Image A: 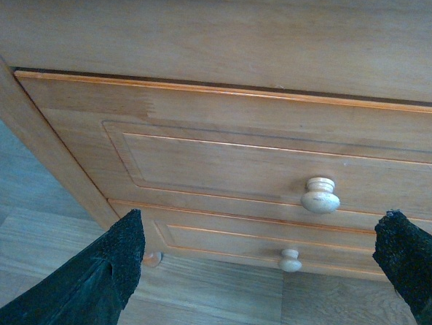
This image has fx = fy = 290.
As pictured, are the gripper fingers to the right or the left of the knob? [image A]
left
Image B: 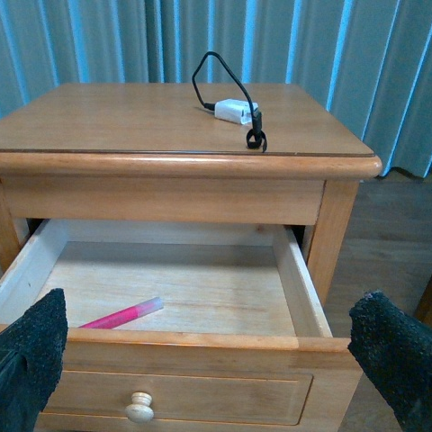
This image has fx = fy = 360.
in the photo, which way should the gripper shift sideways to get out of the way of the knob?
right
